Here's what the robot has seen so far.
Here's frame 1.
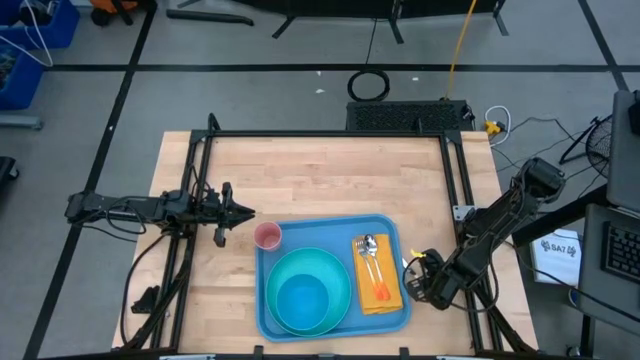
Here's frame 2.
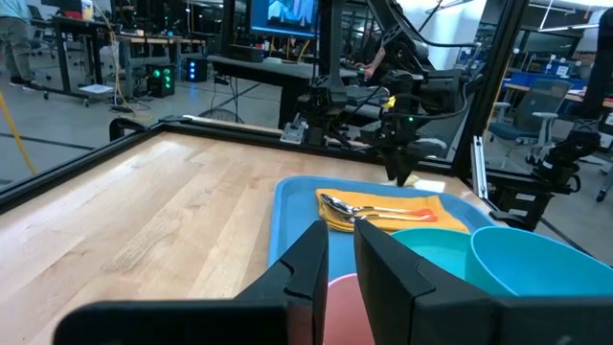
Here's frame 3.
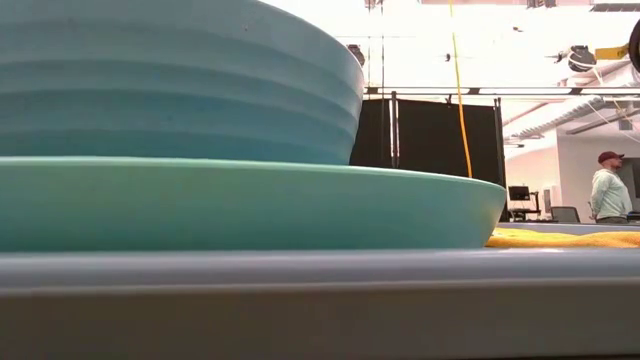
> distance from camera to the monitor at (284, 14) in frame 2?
Approximately 1.25 m.
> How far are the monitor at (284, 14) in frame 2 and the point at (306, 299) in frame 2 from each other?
Approximately 1.38 m.
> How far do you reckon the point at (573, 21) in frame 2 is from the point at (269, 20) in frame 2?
Approximately 4.63 m.
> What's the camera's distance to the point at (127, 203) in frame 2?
Approximately 0.43 m.
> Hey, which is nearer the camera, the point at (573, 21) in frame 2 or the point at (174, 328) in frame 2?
The point at (174, 328) in frame 2.
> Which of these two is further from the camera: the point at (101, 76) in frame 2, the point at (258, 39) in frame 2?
The point at (101, 76) in frame 2.
